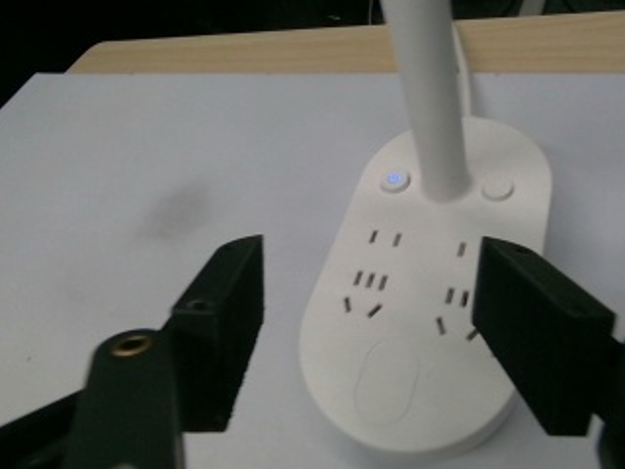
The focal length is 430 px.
Q: Which is closer to the camera if you compare the blue-lit button at pixel <393, 180> and the surface at <110, 321>?
A: blue-lit button at pixel <393, 180>
Q: So how far away from us is the plain round button at pixel <499, 188> in this picture? Use cm.
A: 20.1
Q: how far between the plain round button at pixel <499, 188> and the blue-lit button at pixel <393, 180>
Use cm.
A: 5.4
